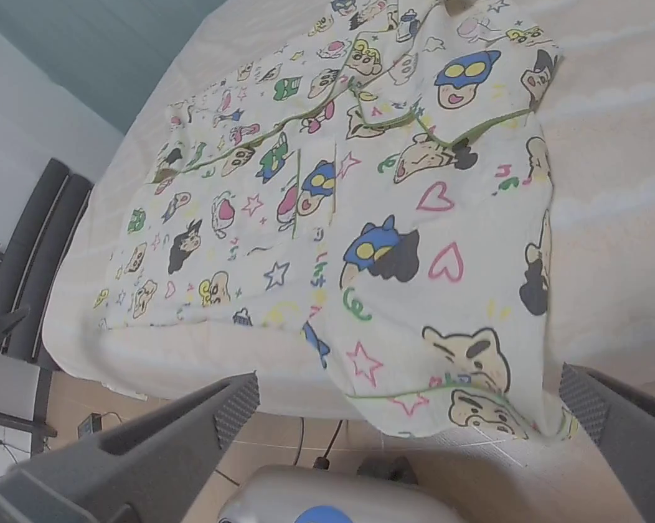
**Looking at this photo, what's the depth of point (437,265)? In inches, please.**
Close to 6.7 inches.

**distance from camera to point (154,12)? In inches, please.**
About 55.0 inches from the camera.

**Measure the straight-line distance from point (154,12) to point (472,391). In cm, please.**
Approximately 215.2 centimetres.

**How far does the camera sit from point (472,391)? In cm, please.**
Close to 16.1 centimetres.

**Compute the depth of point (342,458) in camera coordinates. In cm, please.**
It's 62.2 centimetres away.

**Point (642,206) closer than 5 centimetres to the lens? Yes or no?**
no

